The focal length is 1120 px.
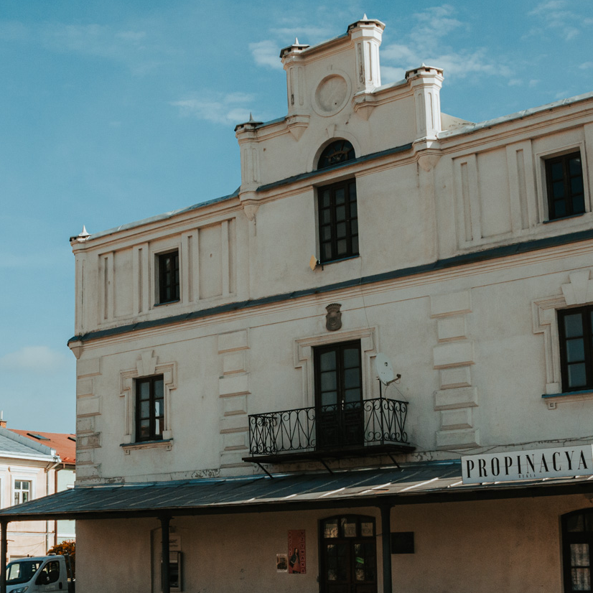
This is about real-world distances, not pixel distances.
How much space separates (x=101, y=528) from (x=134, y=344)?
4.79 meters

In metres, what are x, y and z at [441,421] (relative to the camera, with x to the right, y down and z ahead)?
(2.91, 2.52, 22.90)

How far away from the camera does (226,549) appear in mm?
25578

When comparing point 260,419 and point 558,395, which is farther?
point 260,419

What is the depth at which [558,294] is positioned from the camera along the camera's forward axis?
71.8 feet

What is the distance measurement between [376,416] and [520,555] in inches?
159

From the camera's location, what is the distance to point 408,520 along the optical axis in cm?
2282

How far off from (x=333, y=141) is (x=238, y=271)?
3.79 metres

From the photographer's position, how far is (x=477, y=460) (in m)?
19.4

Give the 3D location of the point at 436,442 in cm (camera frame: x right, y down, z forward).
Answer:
(282, 296, 2289)

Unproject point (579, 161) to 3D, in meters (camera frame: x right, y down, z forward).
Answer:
(5.36, -2.56, 22.35)

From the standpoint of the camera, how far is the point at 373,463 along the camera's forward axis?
926 inches

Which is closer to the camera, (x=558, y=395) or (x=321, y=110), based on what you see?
(x=558, y=395)

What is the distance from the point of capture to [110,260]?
97.3ft

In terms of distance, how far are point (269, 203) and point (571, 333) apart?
8.16 metres

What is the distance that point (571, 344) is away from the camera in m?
21.8

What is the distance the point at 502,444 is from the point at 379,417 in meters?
2.63

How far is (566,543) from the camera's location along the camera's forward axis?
20930mm

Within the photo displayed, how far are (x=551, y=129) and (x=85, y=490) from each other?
1423cm

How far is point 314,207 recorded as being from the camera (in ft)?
84.9
